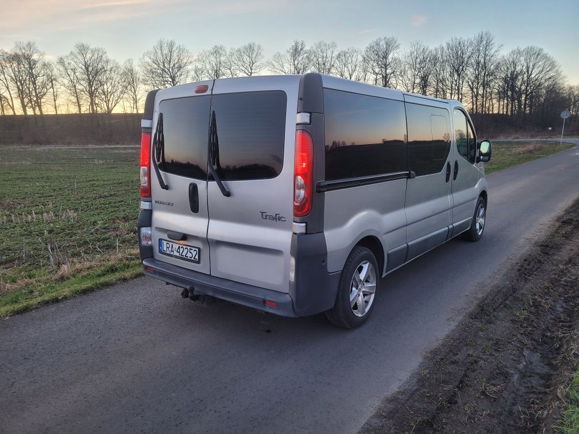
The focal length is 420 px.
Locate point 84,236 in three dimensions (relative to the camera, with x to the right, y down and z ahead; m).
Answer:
(-3.89, 0.36, 7.90)

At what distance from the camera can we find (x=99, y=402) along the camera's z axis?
9.53 feet

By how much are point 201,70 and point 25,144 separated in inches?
1104

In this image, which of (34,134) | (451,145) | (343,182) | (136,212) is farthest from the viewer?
(34,134)

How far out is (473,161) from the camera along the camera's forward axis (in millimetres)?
6445

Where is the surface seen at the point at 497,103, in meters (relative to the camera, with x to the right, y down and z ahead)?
(36.32, -19.89, 72.69)

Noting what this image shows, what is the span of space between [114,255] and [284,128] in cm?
403

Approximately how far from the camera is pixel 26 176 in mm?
18406

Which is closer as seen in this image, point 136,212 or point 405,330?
point 405,330

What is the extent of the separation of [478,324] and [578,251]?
332 cm

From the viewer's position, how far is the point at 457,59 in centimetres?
7325

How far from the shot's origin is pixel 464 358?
3348 millimetres

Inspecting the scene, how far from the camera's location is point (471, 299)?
180 inches

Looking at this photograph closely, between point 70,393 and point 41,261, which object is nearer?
point 70,393

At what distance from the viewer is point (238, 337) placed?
3.82 m

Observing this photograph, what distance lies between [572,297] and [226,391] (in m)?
3.87

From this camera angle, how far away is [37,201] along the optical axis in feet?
39.5

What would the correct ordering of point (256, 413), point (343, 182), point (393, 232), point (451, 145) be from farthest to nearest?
1. point (451, 145)
2. point (393, 232)
3. point (343, 182)
4. point (256, 413)

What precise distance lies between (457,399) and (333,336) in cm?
126

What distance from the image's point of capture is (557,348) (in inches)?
137

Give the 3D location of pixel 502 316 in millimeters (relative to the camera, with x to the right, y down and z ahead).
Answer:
(2093, 974, 4098)

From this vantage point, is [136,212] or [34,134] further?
[34,134]

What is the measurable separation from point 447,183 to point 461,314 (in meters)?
2.04
